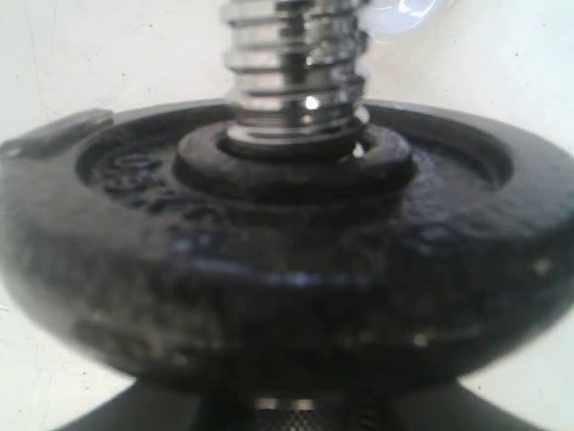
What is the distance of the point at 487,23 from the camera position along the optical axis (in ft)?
0.695

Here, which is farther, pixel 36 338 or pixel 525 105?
pixel 525 105

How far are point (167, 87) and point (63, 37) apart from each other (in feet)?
0.141

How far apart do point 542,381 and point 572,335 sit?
0.026 metres

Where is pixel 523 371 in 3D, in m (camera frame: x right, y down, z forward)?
(0.106, 0.079, 0.200)

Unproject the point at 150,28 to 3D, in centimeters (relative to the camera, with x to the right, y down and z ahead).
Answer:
(-5.5, -6.8, 18.1)

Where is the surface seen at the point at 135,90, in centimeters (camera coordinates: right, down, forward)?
(-6.0, -4.2, 17.8)

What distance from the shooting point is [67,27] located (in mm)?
175

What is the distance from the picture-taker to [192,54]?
0.184 meters

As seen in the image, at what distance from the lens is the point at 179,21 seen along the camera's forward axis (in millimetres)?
184

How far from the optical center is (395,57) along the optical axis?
20.3cm

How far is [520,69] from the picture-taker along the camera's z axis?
0.700 feet

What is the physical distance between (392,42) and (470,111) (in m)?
0.049

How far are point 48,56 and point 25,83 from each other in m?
0.014

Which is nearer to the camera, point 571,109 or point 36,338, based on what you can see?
point 36,338

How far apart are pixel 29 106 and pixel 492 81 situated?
0.201 metres

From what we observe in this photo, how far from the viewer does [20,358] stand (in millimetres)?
165

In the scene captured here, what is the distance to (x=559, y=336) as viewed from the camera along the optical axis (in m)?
0.204

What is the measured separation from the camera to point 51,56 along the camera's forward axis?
17.3 centimetres

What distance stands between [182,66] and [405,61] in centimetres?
10.0
